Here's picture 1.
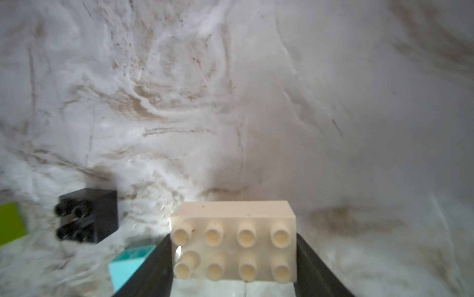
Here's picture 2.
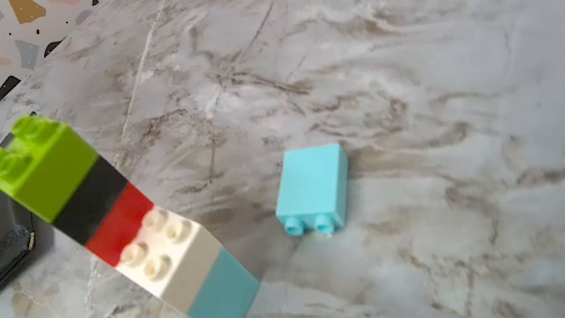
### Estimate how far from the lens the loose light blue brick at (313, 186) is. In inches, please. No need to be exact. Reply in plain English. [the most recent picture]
8 inches or so.

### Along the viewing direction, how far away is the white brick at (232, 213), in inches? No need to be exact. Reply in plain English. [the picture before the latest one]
The camera is 3 inches from the white brick at (232, 213).

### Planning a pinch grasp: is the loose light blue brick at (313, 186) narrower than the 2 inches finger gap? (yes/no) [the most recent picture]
Yes.

